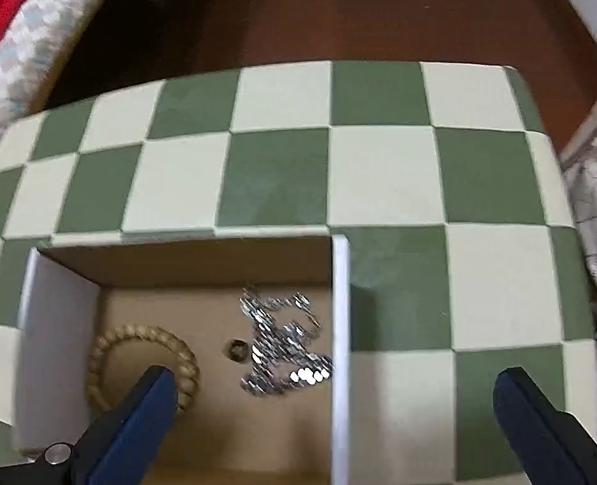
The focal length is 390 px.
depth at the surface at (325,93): 12 in
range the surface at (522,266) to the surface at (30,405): 12 in
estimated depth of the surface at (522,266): 9 in
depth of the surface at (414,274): 9 in
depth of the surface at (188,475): 7 in
